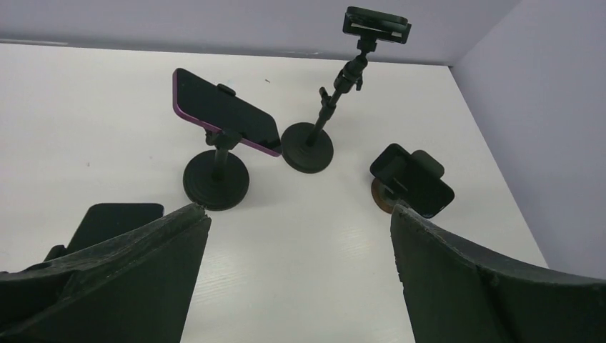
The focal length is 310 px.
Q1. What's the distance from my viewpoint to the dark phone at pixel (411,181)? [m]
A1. Somewhere near 0.570m.

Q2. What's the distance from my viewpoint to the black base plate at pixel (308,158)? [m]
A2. Somewhere near 0.611m.

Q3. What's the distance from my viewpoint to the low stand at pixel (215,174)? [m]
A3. Somewhere near 0.517m.

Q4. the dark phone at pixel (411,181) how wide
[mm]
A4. About 71mm, judging by the image.

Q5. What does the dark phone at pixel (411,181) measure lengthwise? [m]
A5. Approximately 0.147m.

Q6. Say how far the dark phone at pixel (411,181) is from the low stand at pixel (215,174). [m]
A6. Close to 0.349m.

